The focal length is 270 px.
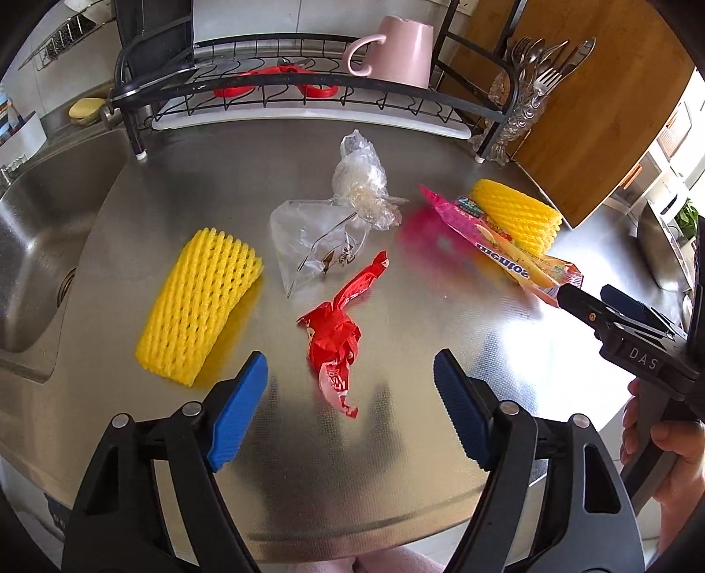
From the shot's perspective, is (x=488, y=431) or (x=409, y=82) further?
(x=409, y=82)

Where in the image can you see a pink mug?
[397,49]

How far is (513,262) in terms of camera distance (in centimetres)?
18.7

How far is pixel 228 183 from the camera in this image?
0.661ft

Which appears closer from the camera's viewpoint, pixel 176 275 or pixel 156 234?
pixel 176 275

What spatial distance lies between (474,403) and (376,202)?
0.15 metres

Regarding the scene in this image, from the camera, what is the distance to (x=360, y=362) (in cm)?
15.3

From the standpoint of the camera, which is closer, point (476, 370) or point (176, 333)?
point (176, 333)

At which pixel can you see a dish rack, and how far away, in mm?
[282,93], 220 mm

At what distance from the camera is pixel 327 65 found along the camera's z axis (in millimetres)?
294

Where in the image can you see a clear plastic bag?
[339,225]

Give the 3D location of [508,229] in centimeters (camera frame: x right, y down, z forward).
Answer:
(13.9, -4.8, 21.2)

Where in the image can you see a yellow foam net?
(198,304)

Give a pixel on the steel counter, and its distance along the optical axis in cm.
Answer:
[353,476], 12.0 cm

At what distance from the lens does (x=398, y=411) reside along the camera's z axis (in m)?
0.14

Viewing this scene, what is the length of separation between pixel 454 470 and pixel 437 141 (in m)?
0.34

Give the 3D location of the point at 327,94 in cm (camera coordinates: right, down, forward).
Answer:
(-2.5, -18.2, 21.6)

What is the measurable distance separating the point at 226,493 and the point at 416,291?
0.18 meters

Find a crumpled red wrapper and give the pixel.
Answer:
[337,331]

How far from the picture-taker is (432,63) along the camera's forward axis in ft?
1.10

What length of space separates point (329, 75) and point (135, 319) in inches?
9.32

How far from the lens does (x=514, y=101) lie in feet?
0.69

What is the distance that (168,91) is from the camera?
145 mm
